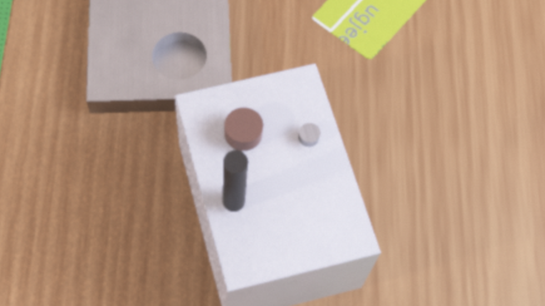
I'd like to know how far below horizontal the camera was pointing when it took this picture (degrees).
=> 65
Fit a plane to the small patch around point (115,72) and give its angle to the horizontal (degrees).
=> 0
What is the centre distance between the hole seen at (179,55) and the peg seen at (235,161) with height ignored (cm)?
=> 13
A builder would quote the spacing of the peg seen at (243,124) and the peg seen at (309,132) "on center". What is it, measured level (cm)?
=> 4
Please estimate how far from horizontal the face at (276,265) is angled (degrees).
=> 0
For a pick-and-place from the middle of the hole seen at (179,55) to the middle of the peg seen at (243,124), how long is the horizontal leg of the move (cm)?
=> 9
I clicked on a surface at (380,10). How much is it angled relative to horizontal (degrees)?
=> 0
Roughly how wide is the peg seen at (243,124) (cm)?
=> 2
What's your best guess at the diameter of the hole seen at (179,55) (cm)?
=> 4
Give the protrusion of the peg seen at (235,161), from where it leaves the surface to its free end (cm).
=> 6
